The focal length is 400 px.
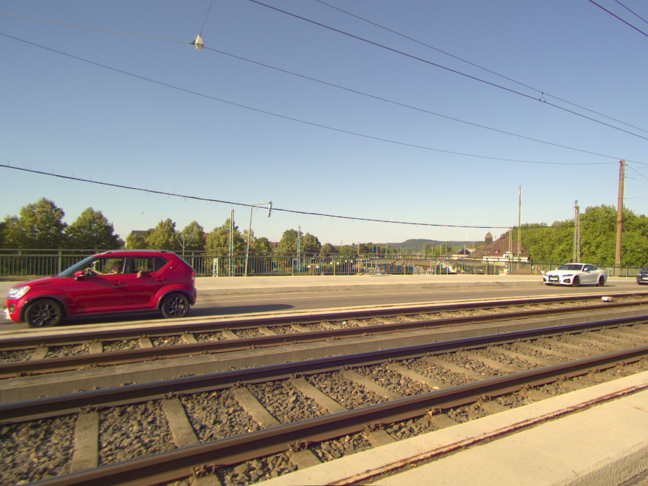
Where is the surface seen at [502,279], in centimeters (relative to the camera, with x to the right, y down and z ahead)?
(1056, 206, 2312)

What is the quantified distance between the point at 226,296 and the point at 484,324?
19.7ft

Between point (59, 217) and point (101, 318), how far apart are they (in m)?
68.1

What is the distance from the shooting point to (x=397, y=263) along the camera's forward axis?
25.0 metres

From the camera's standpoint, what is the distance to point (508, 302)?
11005 millimetres

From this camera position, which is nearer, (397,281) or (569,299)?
(569,299)

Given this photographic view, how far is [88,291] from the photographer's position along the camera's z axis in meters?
8.38

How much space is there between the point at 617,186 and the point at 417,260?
27.8 meters

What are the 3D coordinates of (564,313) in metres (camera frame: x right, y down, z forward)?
(5.13, 1.44, 8.29)

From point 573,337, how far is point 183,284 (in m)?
8.00

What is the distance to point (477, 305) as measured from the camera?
10.3 m

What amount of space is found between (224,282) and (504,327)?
6327 millimetres

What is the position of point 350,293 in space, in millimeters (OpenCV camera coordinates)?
(991, 1775, 14423)

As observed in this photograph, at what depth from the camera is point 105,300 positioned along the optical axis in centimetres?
864

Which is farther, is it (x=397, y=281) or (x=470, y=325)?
(x=397, y=281)

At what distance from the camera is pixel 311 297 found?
522 inches

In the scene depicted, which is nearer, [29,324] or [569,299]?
[29,324]

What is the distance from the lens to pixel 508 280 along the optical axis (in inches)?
915

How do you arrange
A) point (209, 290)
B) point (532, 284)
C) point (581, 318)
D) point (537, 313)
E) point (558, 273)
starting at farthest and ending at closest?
point (558, 273) > point (532, 284) > point (209, 290) > point (537, 313) > point (581, 318)

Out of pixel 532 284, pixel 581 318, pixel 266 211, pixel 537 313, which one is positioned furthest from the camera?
pixel 532 284

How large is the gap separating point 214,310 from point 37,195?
2717 inches

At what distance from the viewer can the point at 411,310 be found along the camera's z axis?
936 cm

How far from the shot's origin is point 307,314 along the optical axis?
26.7ft
